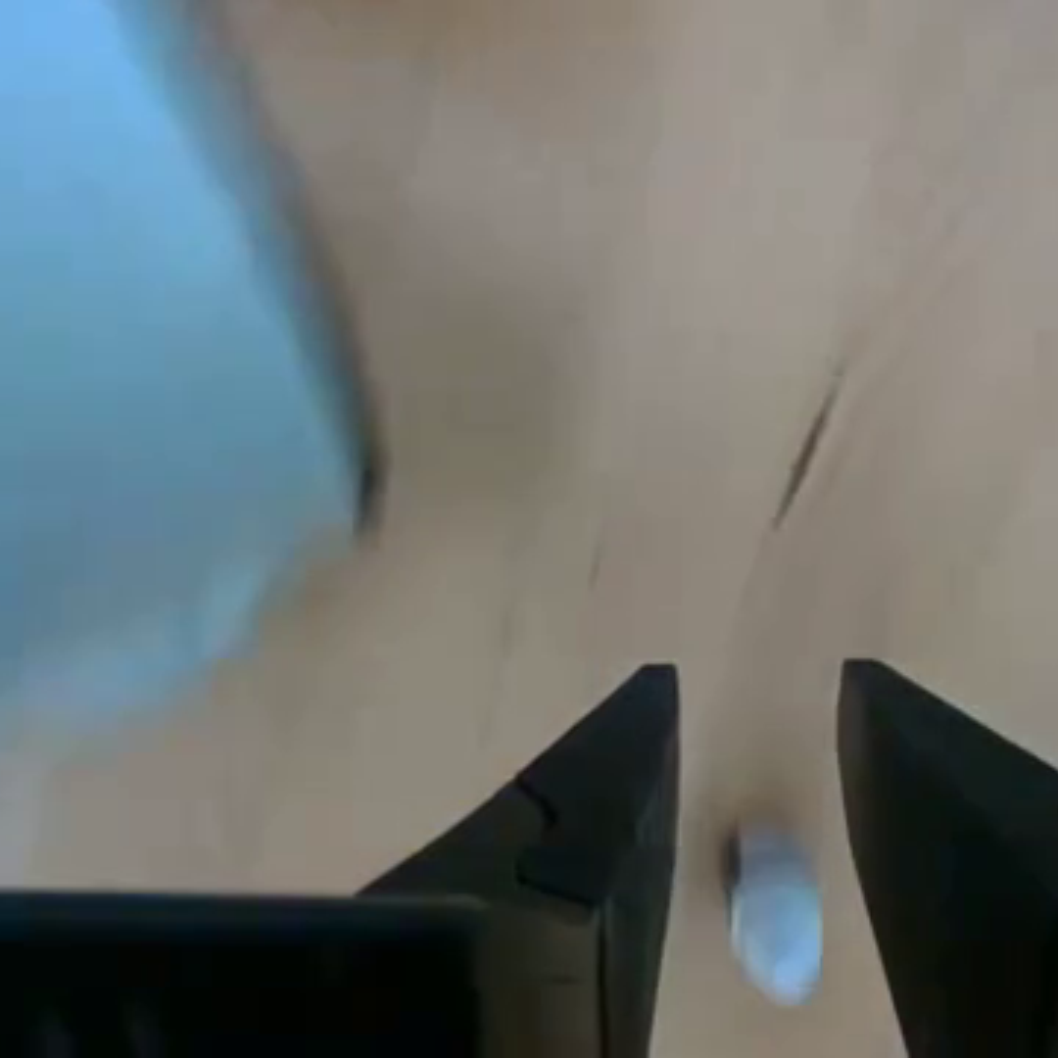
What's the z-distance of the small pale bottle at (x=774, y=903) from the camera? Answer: ~21.9 cm.
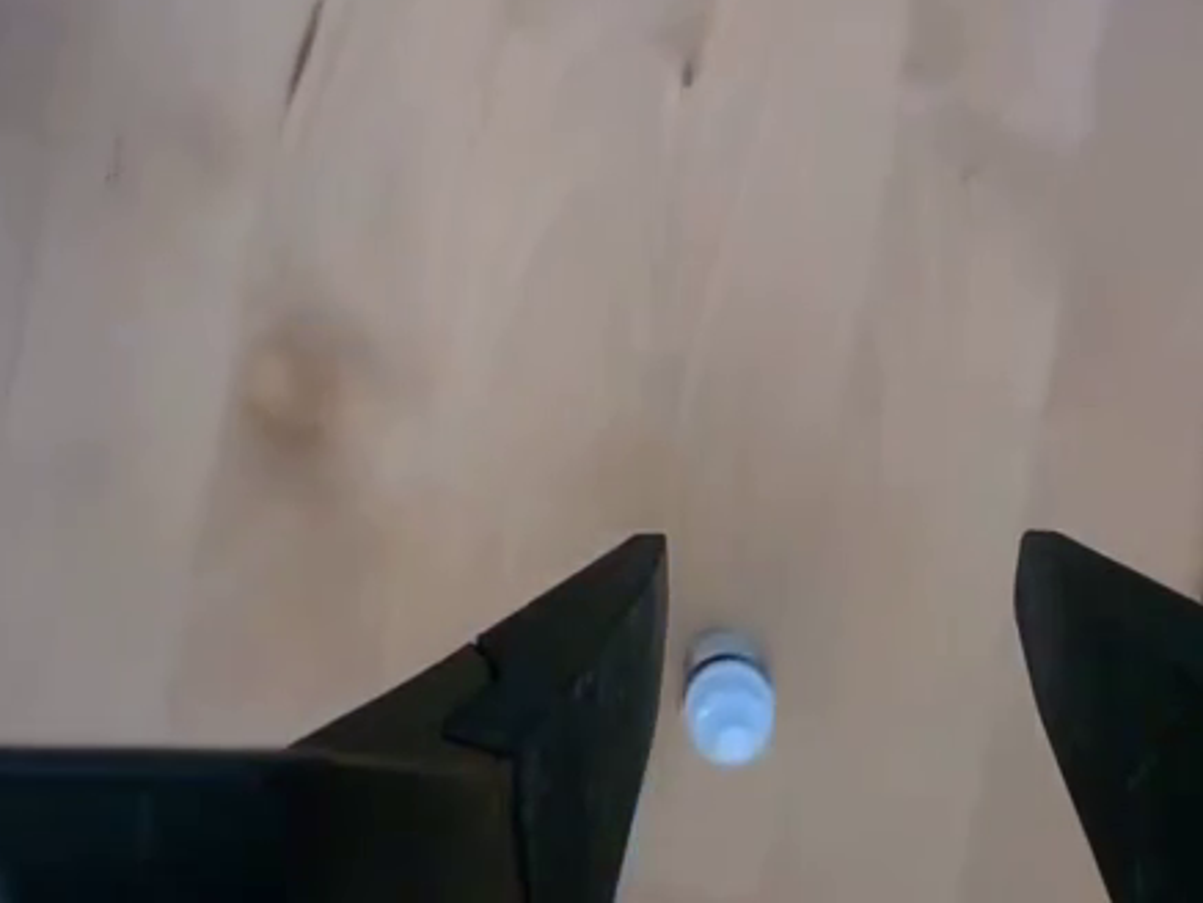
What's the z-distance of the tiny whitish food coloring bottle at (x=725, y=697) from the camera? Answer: ~18.5 cm.
